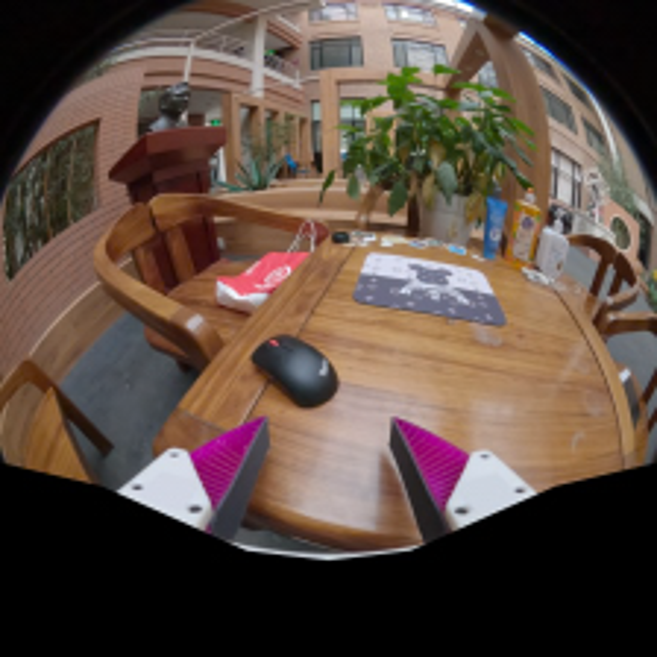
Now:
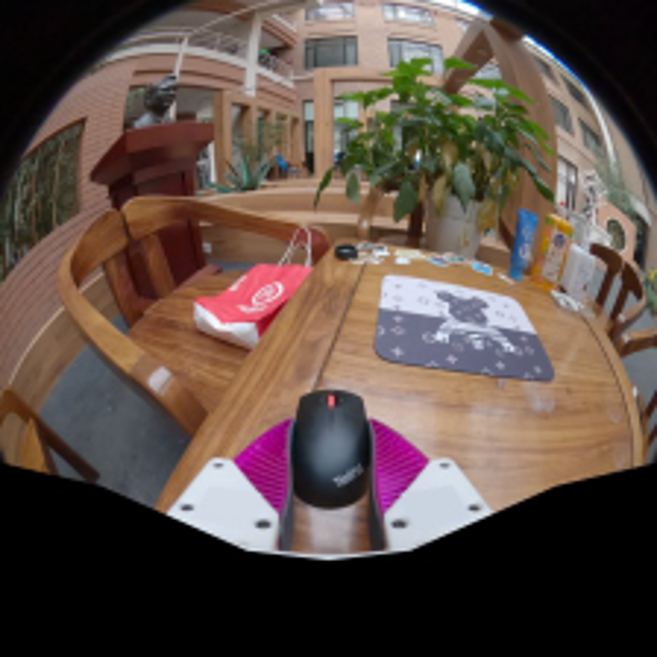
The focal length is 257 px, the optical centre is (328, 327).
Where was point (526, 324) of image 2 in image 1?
[486, 287]
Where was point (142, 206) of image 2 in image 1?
[166, 202]
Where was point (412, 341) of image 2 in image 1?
[381, 293]
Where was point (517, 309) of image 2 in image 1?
[480, 277]
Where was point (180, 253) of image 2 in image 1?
[196, 247]
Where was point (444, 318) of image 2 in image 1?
[410, 280]
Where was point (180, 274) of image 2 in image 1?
[199, 263]
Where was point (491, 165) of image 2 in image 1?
[473, 163]
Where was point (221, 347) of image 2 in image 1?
[238, 316]
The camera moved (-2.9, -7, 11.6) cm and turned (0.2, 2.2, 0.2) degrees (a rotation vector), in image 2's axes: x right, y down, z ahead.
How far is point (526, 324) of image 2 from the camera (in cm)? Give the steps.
In image 1: (486, 287)
Lens distortion: too large to triangulate
Depth by eye ≈ 31.7 cm
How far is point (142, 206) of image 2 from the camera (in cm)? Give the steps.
In image 1: (166, 202)
Lens distortion: too large to triangulate
Depth by eye ≈ 57.9 cm
